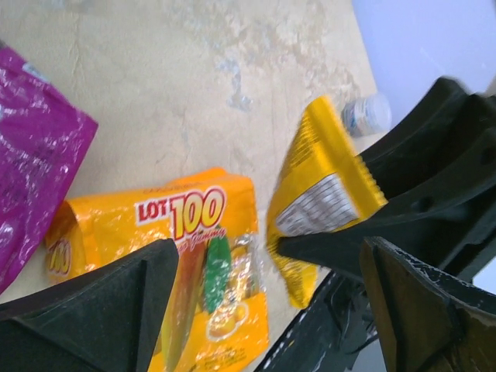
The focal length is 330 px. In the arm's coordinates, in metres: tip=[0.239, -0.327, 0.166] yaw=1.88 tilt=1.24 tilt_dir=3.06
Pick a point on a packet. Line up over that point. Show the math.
Packet: pixel (328, 195)
Where the gripper would land: (121, 253)
Offset right in the picture: about 0.012 m
Offset up in the picture: about 0.021 m
Picture right, in the arm's axes = (cos(yaw), sin(yaw)) = (cos(1.88), sin(1.88)) = (-0.304, 0.953)
Picture up, in the arm's axes = (-sin(yaw), cos(yaw)) = (-0.953, -0.304)
Move = offset right * picture right + offset up * picture up = 0.012 * (-0.304, 0.953) + 0.021 * (-0.953, -0.304) = (-0.024, 0.005) m
New position = tip + move = (0.239, -0.327) + (-0.024, 0.005) = (0.215, -0.322) m
Distance to move = sqrt((-0.024)^2 + 0.005^2) = 0.025 m
Lined up before the move (within 0.02 m)? 0.025 >= 0.02, so no
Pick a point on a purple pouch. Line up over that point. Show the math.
Purple pouch: pixel (22, 133)
Where the gripper would land: (121, 253)
Offset right in the picture: about -0.080 m
Offset up in the picture: about 0.055 m
Picture right, in the arm's axes = (cos(yaw), sin(yaw)) = (cos(1.88), sin(1.88)) = (-0.304, 0.953)
Picture up, in the arm's axes = (-sin(yaw), cos(yaw)) = (-0.953, -0.304)
Move = offset right * picture right + offset up * picture up = -0.080 * (-0.304, 0.953) + 0.055 * (-0.953, -0.304) = (-0.028, -0.093) m
New position = tip + move = (0.239, -0.327) + (-0.028, -0.093) = (0.211, -0.420) m
Distance to move = sqrt((-0.028)^2 + (-0.093)^2) = 0.097 m
Lined up before the move (within 0.02 m)? 0.097 >= 0.02, so no
